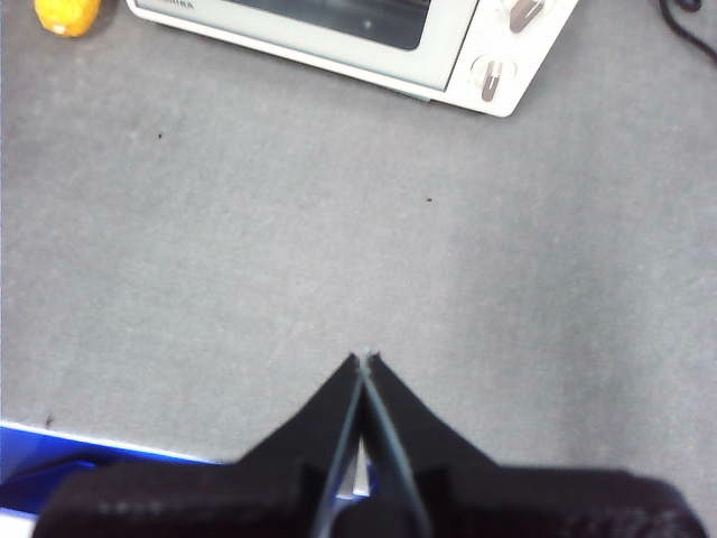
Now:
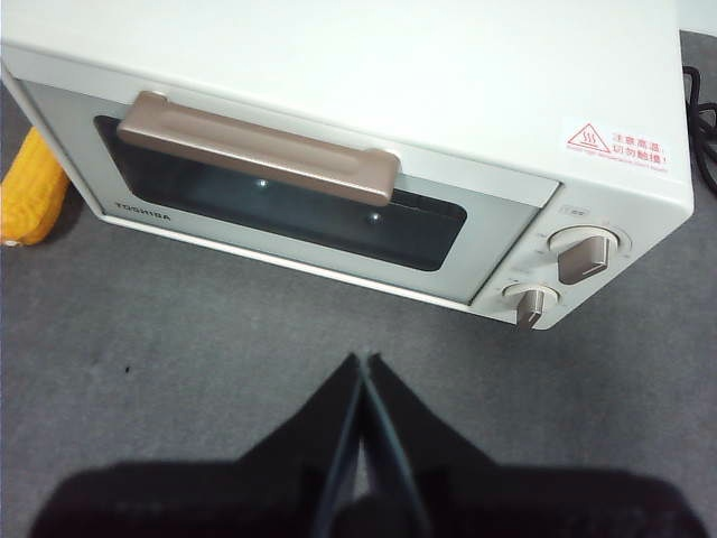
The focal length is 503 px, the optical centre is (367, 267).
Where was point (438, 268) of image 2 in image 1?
[417, 45]
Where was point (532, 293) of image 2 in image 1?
[493, 64]
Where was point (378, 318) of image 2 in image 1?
[368, 111]
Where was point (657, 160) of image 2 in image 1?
out of view
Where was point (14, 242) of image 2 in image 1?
[62, 29]
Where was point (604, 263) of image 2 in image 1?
[541, 1]
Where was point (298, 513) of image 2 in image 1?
on the gripper
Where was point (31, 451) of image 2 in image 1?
[86, 189]
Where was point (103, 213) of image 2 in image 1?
[136, 5]
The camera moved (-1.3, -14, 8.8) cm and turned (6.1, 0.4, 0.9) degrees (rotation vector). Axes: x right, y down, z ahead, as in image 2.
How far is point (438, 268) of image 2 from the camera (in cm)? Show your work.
Match in image 1: (417, 45)
Lens distortion: small
Without the rotation = (417, 45) rotated by (-6.1, -0.4, -0.9) degrees = (409, 106)
Shift in y = 106 - 268 = -162 px
Pixels from centre = 106 - 267 = -161 px
Depth = (focal length * move down - pixels from centre * move ahead) / shift = (503 * (-14) - (-161) * 8.8) / (-162) = (-7042 - (-1416.8)) / (-162) = -5625.2 / (-162) = 34.7 cm
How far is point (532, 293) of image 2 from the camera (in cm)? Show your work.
Match in image 1: (493, 64)
Lens distortion: small
Without the rotation = (493, 64) rotated by (-6.1, -0.4, -0.9) degrees = (482, 122)
Shift in y = 122 - 293 = -171 px
Pixels from centre = 122 - 267 = -145 px
Depth = (focal length * move down - pixels from centre * move ahead) / shift = (503 * (-14) - (-145) * 8.8) / (-171) = (-7042 - (-1276)) / (-171) = -5766 / (-171) = 33.7 cm
